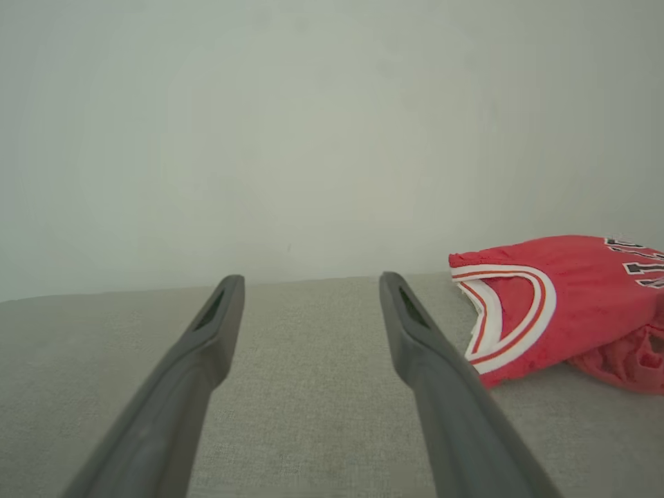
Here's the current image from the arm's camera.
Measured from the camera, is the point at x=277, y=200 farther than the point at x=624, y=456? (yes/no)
yes

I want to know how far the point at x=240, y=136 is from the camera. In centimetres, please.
about 61.5 centimeters

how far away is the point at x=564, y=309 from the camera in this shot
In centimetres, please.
about 26.3 centimeters

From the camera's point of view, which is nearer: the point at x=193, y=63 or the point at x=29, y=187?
the point at x=193, y=63

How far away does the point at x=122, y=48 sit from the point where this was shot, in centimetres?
about 58.8 centimeters

